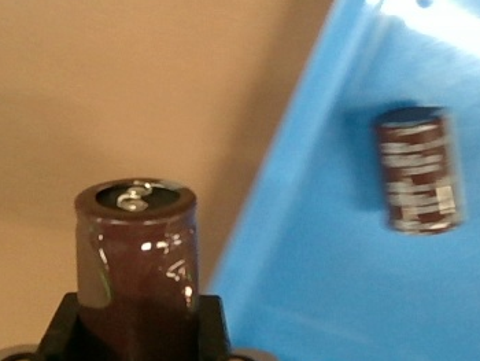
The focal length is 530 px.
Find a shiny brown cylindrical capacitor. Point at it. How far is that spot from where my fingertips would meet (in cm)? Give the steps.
Where the fingertips would meet: at (141, 343), depth ~ 16.4 cm
Shiny brown cylindrical capacitor: at (135, 228), depth ~ 11.8 cm
Forward = object depth - fingertip depth = 11.8 - 16.4 = -4.6 cm
Right of the fingertips ~ 0.2 cm
Down from the fingertips ~ -4.3 cm
Straight-line distance = sqrt(forward**2 + right**2 + down**2) = sqrt((-4.6)**2 + 0.2**2 + (-4.3)**2) = 6.3 cm
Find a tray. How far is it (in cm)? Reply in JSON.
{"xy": [469, 11], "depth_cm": 21.1}
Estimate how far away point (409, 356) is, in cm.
25.3
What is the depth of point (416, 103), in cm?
22.2
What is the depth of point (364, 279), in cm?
24.5
